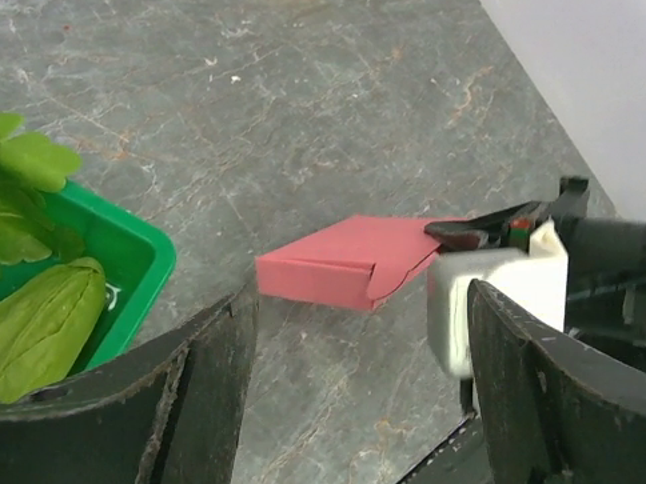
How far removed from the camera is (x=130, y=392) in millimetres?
74

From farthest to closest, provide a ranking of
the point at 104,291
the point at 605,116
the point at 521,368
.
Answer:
the point at 605,116, the point at 104,291, the point at 521,368

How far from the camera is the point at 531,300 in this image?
178 mm

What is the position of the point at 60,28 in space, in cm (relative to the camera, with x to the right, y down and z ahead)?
(-19.4, -15.9, 40.0)

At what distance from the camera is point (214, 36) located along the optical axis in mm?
474

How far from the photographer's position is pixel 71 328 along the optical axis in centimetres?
26.6

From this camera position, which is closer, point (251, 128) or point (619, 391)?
point (619, 391)

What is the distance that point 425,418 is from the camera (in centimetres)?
40.9

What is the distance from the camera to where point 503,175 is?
61.0cm

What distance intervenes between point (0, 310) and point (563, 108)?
762 millimetres

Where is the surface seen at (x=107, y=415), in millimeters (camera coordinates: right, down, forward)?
(-26, 21, 66)

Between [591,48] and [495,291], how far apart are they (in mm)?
735

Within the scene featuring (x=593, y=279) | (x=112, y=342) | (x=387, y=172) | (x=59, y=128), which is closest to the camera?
(x=593, y=279)

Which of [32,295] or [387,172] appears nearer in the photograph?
[32,295]

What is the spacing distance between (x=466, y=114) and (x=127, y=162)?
0.411 metres

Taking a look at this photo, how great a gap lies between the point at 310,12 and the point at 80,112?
284mm

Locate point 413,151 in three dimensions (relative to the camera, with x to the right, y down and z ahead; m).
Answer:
(0.095, -0.096, 0.544)

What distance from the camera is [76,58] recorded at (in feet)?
1.301

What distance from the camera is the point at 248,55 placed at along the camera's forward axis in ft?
1.592

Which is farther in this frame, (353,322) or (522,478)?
(353,322)

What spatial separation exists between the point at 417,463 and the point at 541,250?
0.839ft

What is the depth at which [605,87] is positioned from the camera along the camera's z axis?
714 mm

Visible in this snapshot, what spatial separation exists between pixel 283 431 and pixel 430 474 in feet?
0.401
